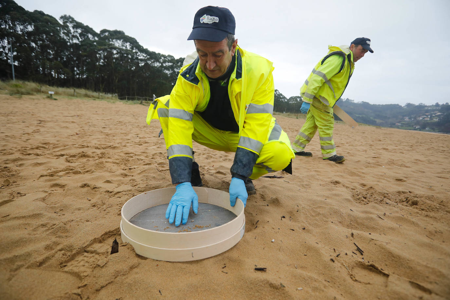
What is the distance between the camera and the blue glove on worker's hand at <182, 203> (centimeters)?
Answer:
Roughly 110 centimeters from the viewpoint.
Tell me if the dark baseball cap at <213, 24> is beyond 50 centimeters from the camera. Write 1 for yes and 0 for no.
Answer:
1
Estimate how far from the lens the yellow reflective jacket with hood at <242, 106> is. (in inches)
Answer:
47 inches from the camera.
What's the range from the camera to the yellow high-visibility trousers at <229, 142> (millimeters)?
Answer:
Roughly 1500 millimeters.
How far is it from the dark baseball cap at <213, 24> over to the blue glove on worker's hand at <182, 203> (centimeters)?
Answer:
Somewhere around 76 centimeters.
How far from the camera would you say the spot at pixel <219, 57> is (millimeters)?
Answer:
The depth is 1101 millimeters.
